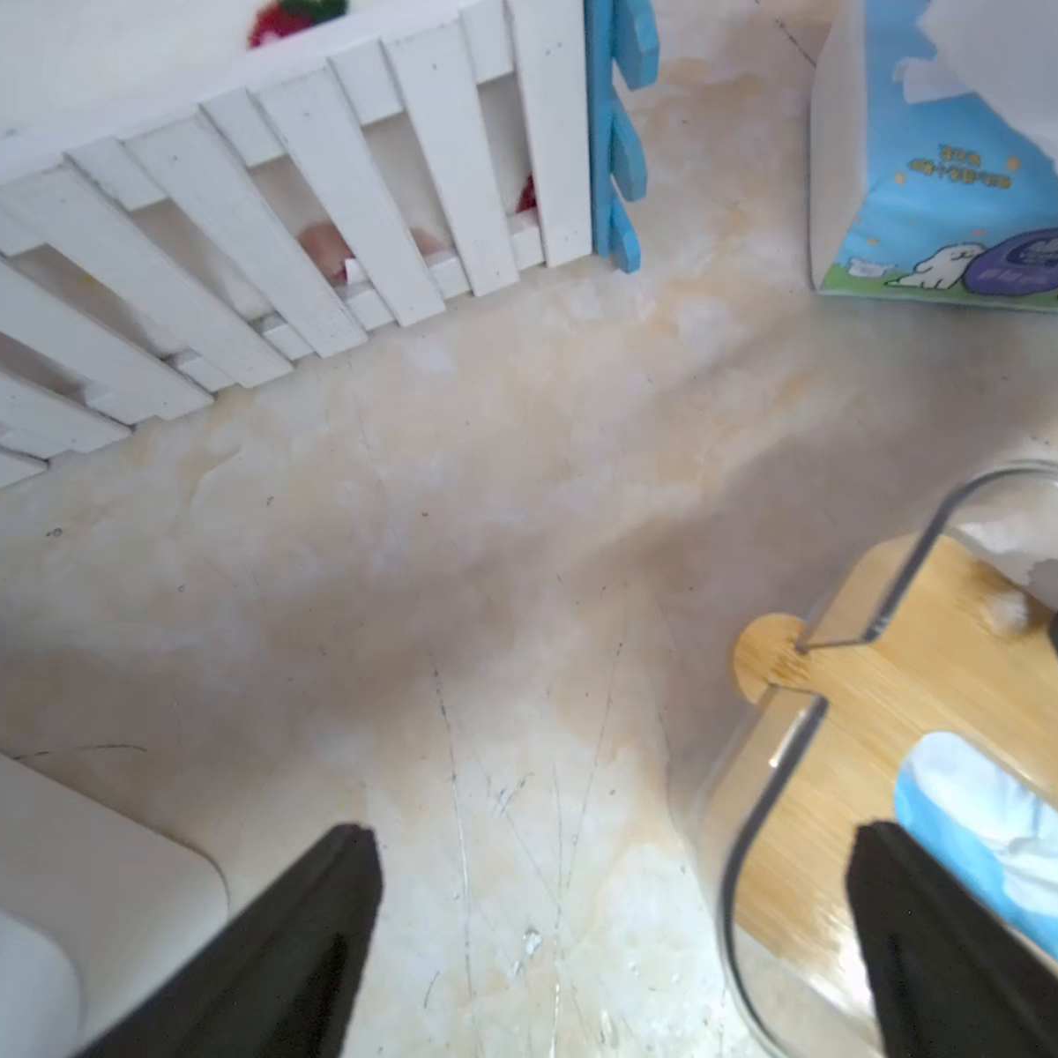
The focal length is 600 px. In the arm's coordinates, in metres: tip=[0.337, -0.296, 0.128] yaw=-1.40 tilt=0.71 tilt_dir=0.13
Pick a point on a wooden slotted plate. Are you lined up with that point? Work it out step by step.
Wooden slotted plate: at (970, 678)
Spot straight below the gripper: (599, 763)
Offset right in the image: about 0.090 m
Offset up in the image: about 0.025 m
Image right, in the arm's axes = (cos(yaw), sin(yaw)) = (cos(-1.40), sin(-1.40)) = (0.170, -0.985)
Image up, in the arm's axes = (-sin(yaw), cos(yaw)) = (0.985, 0.170)
Move = offset right * image right + offset up * image up = 0.090 * (0.170, -0.985) + 0.025 * (0.985, 0.170) = (0.040, -0.084) m
New position = tip + move = (0.337, -0.296) + (0.040, -0.084) = (0.377, -0.380) m
Length of the move = sqrt(0.040^2 + (-0.084)^2) = 0.093 m
Lined up (within 0.02 m)? 0.093 >= 0.02, so no
